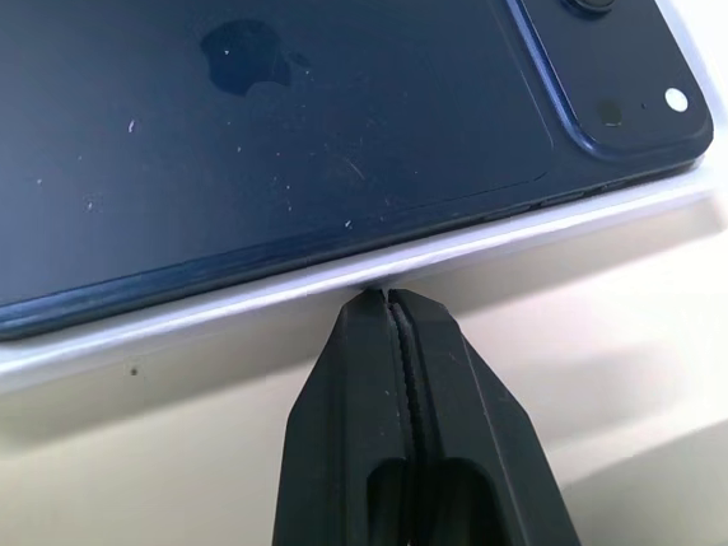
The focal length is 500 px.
[INFO] depth reading for the point at 261,23: 9 centimeters
[INFO] closest between the point at 285,61 and the point at 617,378: The point at 285,61
[INFO] depth of the point at 43,407: 9 centimeters
[INFO] the point at 209,386 camera range: 9 centimeters
[INFO] camera depth of the point at 106,247: 7 centimeters
[INFO] camera range to the point at 54,88: 8 centimeters
[INFO] est. distance the point at 261,23 to the point at 617,378: 11 centimeters
